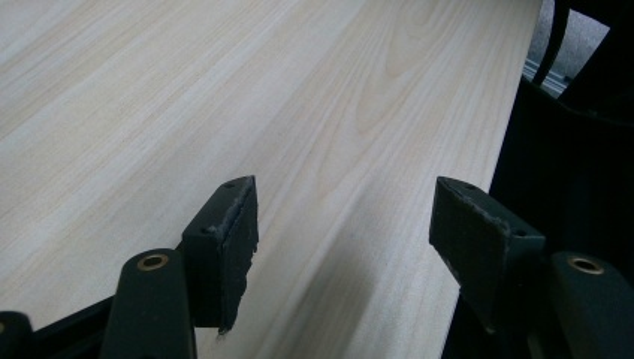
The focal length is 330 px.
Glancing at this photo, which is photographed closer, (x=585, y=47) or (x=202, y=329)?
(x=202, y=329)

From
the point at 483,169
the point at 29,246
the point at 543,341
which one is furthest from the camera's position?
the point at 483,169

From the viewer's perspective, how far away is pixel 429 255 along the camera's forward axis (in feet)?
0.45

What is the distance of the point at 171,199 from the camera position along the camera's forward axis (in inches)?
5.07

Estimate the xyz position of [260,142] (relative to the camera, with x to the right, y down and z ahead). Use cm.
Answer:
(-2.5, -1.7, 14.6)

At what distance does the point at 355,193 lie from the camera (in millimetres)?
144

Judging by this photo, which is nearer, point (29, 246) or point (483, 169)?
point (29, 246)

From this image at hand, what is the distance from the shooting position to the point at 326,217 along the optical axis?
0.449 feet

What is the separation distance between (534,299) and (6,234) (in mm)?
162

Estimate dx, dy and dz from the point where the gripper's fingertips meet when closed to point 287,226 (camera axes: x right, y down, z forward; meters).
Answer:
(-0.021, 0.012, 0.019)

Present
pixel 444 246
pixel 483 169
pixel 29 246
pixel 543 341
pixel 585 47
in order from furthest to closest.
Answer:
1. pixel 585 47
2. pixel 483 169
3. pixel 29 246
4. pixel 444 246
5. pixel 543 341

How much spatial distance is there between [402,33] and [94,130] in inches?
6.70

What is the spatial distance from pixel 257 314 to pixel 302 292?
18 millimetres

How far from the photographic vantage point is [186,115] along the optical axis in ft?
0.48

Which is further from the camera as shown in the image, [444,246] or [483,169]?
[483,169]

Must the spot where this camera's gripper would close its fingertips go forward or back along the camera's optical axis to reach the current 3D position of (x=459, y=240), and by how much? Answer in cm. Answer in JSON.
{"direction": "back", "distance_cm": 2.8}

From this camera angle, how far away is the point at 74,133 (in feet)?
0.44

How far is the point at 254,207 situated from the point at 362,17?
15.1 centimetres

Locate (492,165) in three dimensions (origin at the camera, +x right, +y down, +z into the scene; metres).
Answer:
(0.089, -0.007, 0.164)

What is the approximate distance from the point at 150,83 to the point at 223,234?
0.11m

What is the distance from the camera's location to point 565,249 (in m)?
0.21

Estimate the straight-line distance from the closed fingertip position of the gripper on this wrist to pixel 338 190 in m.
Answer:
0.03

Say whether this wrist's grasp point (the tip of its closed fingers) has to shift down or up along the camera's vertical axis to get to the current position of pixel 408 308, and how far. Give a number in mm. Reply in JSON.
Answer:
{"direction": "down", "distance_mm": 43}

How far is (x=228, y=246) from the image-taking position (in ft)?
0.23

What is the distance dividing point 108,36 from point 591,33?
1.76 m

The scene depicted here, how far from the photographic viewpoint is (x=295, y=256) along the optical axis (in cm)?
12.8

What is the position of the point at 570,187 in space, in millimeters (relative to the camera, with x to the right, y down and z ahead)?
(177, 6, 225)
